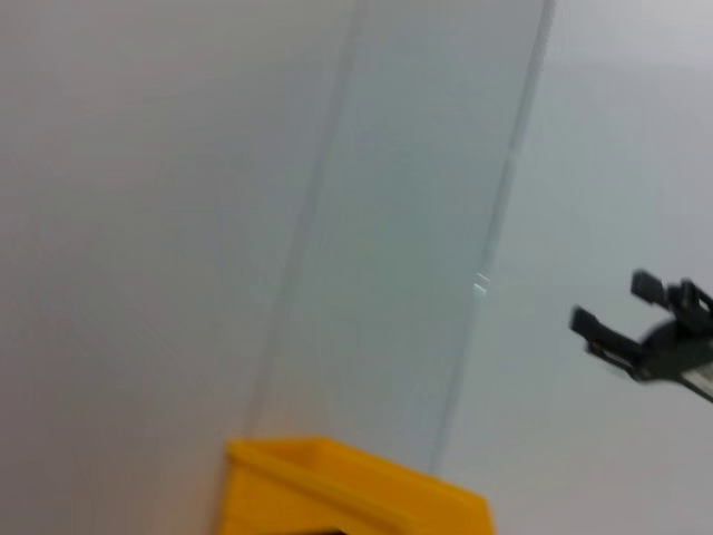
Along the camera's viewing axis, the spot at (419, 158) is 0.760 metres out.
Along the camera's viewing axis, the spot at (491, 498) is 0.881 metres out.
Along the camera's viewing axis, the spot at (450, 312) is 0.883 metres out.
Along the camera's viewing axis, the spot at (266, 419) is 0.614 metres out.
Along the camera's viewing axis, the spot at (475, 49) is 0.822 metres out.
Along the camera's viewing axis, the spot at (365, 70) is 0.652 metres out.
